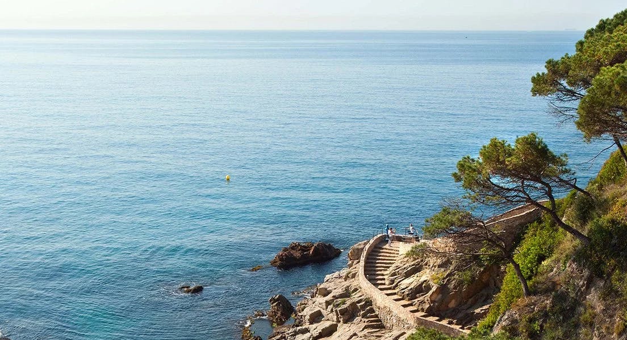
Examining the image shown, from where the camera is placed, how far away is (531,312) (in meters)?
30.5

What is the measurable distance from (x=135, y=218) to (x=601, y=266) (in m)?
52.2

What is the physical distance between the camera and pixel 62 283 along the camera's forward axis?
5534 centimetres

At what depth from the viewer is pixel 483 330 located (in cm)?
3138

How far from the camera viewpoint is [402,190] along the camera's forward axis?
76.4m

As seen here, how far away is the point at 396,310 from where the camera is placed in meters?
39.6

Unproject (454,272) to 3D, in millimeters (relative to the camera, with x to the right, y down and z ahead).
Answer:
(8326, 6050, 38519)

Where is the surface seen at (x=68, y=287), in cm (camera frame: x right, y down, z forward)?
(-2050, 981, 5471)

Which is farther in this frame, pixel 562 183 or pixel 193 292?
pixel 193 292

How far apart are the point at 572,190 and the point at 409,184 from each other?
1616 inches

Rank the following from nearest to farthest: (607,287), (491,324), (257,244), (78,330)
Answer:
(607,287) < (491,324) < (78,330) < (257,244)

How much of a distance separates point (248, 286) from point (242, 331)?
7775mm

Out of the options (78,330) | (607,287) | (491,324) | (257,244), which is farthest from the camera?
(257,244)

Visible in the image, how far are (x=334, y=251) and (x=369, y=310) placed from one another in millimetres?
18079

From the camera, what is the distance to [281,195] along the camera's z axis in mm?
76805

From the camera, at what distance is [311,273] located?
57.7 meters

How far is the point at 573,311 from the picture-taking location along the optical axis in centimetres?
2883

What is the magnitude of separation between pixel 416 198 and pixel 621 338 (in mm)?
47525

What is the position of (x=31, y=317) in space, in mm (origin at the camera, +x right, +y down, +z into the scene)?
(-21379, 11176, 49582)

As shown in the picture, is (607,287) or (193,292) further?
(193,292)

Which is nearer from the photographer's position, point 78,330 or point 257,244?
point 78,330

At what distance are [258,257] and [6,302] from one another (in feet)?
70.0

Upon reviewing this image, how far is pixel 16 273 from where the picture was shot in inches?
2252
